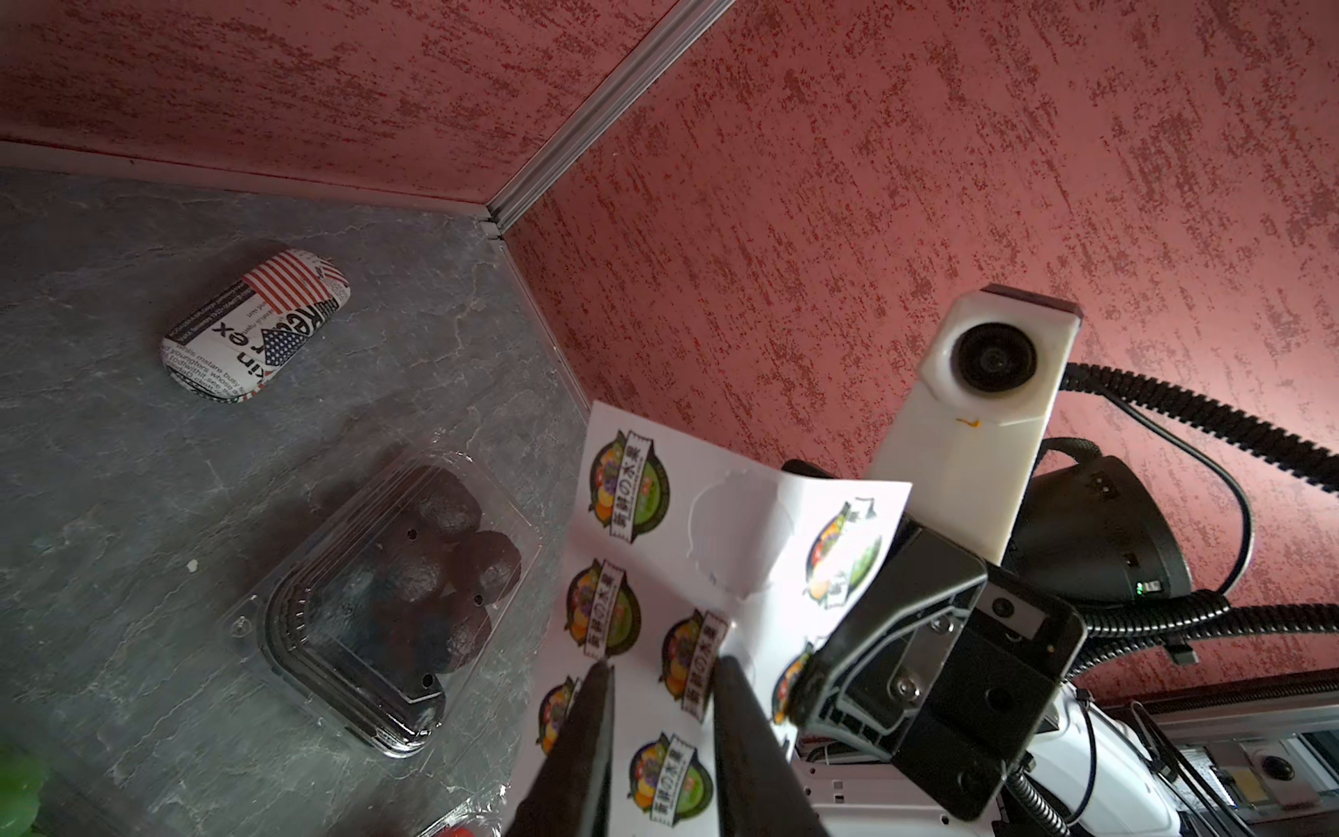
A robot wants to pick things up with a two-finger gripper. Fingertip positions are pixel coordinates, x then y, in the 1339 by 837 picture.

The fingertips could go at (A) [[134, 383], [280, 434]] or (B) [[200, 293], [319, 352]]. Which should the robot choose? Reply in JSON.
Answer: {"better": "B", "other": "slips"}

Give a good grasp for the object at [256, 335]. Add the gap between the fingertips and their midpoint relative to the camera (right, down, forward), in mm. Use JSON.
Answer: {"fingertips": [[209, 287], [310, 360]], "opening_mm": 82, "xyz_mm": [-338, -70, 394]}

